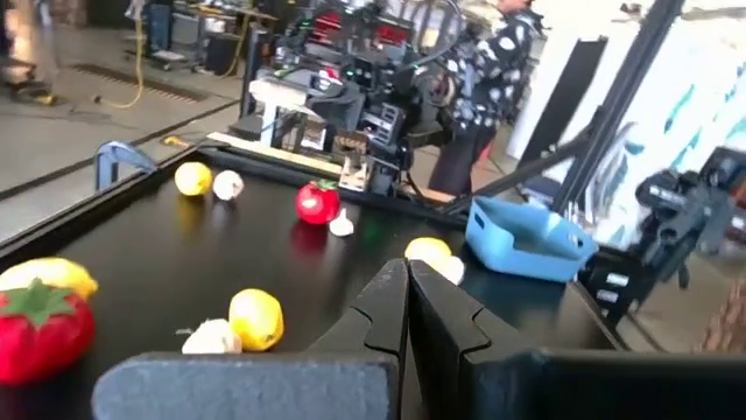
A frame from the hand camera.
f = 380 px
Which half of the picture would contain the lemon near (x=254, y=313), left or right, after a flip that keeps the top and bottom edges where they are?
right
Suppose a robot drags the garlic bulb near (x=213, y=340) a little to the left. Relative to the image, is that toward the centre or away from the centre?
away from the centre
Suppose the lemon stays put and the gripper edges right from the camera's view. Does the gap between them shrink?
no
